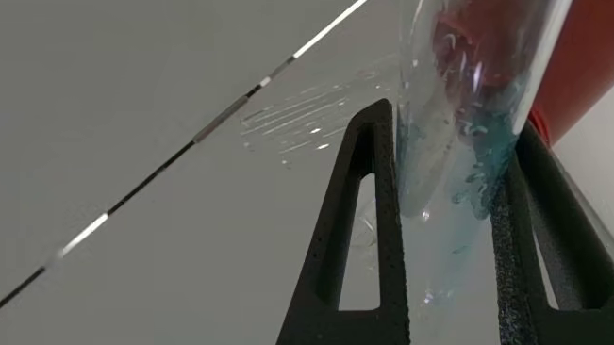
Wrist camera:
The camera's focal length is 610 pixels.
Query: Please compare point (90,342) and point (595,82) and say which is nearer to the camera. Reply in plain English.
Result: That's point (595,82).
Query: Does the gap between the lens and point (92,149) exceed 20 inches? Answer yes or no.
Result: No.
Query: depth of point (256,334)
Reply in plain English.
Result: 17.4 inches from the camera.
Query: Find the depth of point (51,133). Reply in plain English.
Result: It's roughly 15.7 inches from the lens.
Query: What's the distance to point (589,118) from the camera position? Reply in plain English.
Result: 14.8 inches.
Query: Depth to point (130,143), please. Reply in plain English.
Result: Somewhere near 16.1 inches.
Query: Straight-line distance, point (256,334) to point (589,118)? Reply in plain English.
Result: Estimated: 10.7 inches.
